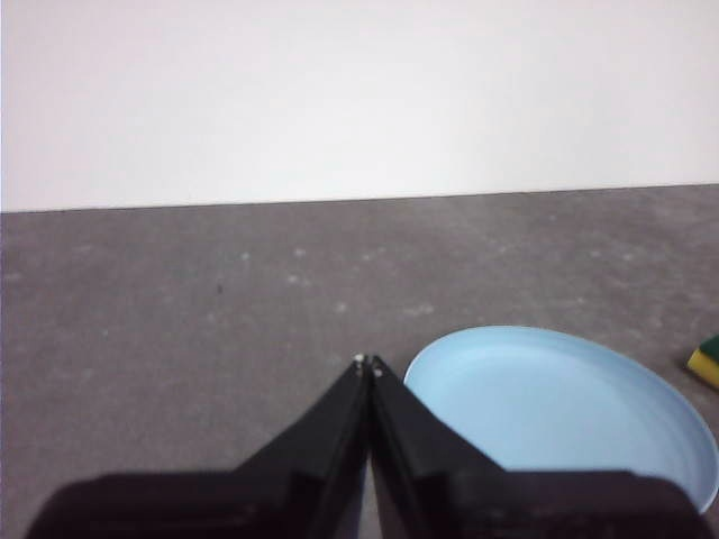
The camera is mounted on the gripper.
In camera coordinates, the plate at 562,410 has a depth of 381 mm.
Checking the spot at pixel 333,189 against the spot at pixel 462,421, the one with less depth is the spot at pixel 462,421.
Seen from the camera, the spot at pixel 431,348 lies at a depth of 405 mm.
The spot at pixel 94,212 lies at roughly 712 mm from the camera.
The range from the camera to the spot at pixel 129,353 is 427 mm.
Measured point to point, the spot at pixel 333,189 and the plate at 562,410 are 537 mm apart.
The z-distance from the camera to the spot at pixel 484,215 is 786 mm.
